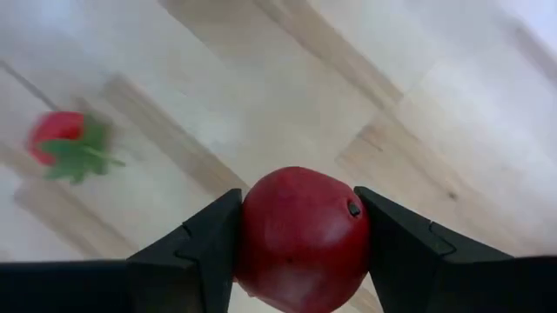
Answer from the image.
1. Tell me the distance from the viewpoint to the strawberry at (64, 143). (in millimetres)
138 mm
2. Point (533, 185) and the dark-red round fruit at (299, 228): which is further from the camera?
Point (533, 185)
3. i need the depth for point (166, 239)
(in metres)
0.067 m
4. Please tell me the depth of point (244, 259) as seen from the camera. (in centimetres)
8.4 cm
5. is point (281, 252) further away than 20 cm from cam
No
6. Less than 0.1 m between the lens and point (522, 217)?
No
